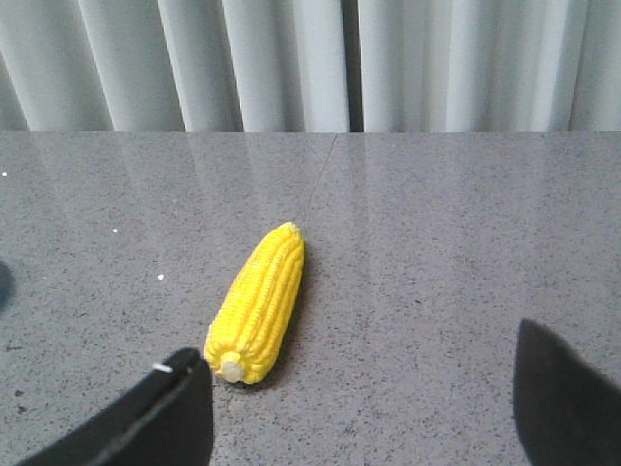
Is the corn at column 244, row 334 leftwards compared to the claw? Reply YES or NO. YES
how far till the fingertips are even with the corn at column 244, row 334 8 inches
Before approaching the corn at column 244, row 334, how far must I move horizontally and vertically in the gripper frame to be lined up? left 3 inches / down 5 inches
